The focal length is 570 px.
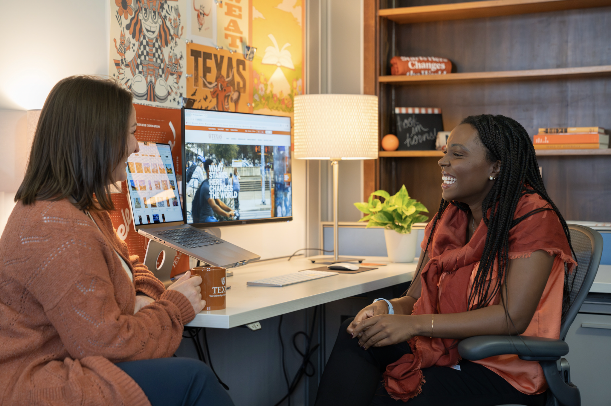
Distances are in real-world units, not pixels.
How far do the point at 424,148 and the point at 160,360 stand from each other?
2.02 m

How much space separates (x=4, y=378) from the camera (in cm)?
103

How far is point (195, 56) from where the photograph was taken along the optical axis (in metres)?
2.12

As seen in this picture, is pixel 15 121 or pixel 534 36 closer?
pixel 15 121

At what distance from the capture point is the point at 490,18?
2883 mm

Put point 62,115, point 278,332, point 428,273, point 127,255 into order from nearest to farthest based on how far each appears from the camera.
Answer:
1. point 62,115
2. point 127,255
3. point 428,273
4. point 278,332

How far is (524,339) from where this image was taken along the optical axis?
4.18 ft

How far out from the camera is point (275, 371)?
2.57m

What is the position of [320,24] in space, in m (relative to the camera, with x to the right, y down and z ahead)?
(0.08, -0.90, 2.84)

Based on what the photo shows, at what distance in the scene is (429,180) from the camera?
3010 mm

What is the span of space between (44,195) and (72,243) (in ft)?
0.45

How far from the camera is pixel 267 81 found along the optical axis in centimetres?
250

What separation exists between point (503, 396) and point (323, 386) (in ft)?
1.44

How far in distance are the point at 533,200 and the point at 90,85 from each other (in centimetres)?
110

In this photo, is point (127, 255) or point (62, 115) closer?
point (62, 115)

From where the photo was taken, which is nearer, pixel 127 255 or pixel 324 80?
pixel 127 255

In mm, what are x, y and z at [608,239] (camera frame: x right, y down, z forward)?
(1266, 152, 2363)

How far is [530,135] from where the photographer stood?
283 centimetres

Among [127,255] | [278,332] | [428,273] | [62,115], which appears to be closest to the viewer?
[62,115]

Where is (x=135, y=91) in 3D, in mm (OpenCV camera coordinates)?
(-565, -371, 1877)

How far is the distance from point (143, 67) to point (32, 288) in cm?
107

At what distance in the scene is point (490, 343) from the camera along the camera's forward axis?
1.25 m

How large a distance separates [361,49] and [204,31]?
0.93 metres
